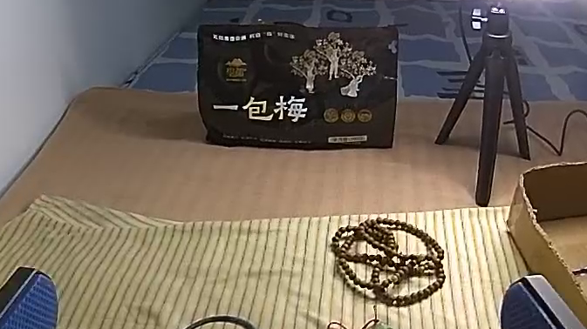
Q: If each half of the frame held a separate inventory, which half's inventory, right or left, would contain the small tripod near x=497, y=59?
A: Right
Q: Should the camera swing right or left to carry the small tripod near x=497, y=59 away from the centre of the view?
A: Left
